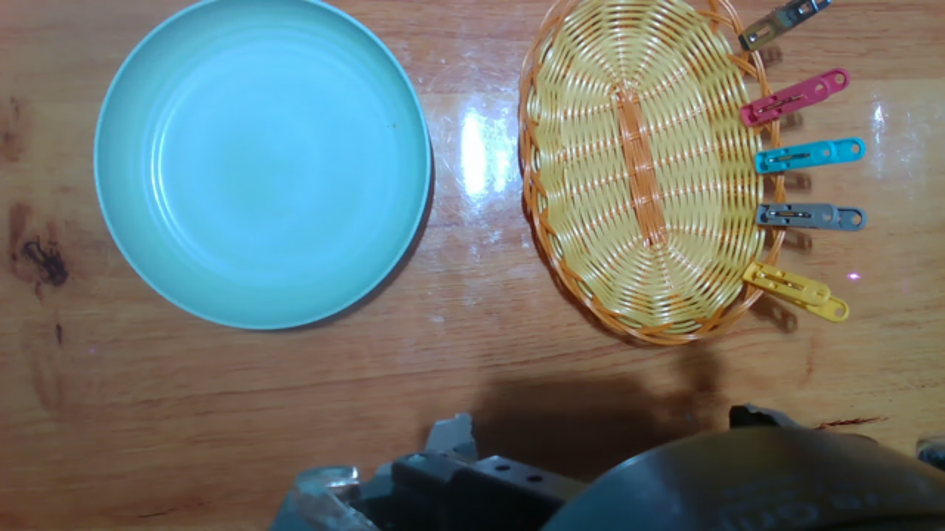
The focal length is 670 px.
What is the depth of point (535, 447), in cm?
42.9
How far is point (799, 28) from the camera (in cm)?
42.3
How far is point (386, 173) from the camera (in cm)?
42.2
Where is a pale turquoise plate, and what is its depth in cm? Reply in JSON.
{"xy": [263, 142], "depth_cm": 42.2}
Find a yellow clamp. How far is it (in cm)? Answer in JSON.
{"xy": [795, 288], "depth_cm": 36.7}
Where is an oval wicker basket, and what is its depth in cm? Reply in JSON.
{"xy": [638, 145], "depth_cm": 41.8}
